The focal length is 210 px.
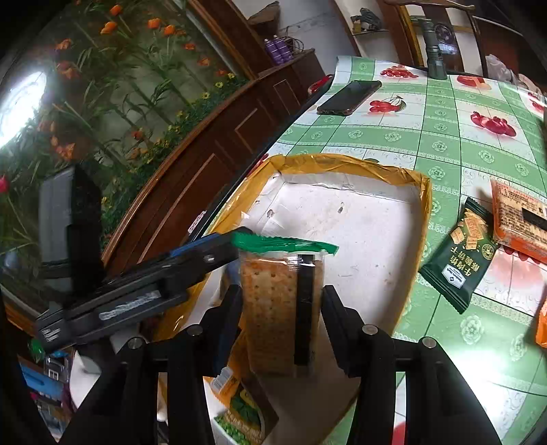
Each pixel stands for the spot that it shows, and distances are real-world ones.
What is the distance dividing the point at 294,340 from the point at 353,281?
0.079m

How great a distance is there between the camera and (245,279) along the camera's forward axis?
0.110m

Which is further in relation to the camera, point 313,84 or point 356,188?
point 313,84

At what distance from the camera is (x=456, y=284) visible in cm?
11.3

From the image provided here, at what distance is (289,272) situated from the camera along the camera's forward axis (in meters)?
0.106

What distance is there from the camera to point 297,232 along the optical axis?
219 millimetres

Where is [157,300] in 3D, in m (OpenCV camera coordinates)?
(-0.059, 0.032, 0.087)

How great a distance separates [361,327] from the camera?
0.075 m

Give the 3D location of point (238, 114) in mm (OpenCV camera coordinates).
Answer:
(-228, -673, 1018)

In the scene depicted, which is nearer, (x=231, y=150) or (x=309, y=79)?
(x=231, y=150)

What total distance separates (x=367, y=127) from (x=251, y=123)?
101.3 cm

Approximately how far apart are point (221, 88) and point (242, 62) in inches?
9.35

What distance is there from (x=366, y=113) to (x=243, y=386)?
403mm

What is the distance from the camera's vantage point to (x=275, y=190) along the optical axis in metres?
0.260

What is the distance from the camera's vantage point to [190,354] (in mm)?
61

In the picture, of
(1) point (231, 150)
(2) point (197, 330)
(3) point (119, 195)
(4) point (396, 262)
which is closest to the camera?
(2) point (197, 330)

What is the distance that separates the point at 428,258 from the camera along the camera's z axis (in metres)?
0.143
